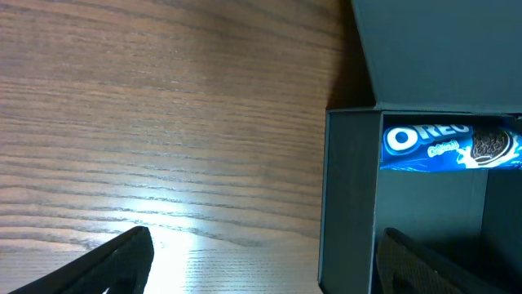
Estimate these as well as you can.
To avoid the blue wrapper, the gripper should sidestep left.
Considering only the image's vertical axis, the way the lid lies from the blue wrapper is up.
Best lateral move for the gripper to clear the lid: left.
